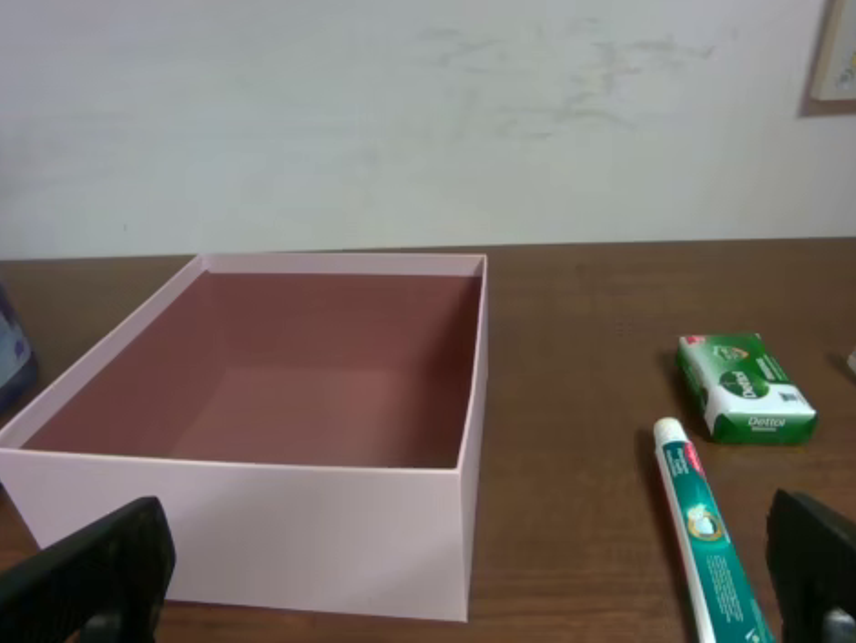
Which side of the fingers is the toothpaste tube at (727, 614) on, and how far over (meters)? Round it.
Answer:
0.11 meters right
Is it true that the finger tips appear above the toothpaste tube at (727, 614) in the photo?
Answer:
Yes
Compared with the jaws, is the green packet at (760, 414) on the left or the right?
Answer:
Right
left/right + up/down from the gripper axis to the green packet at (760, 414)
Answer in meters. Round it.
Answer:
0.17 meters right; 0.12 meters down
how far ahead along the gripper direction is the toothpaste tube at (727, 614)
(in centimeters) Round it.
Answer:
10 centimeters
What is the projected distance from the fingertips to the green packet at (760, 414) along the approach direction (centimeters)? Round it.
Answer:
21 centimeters
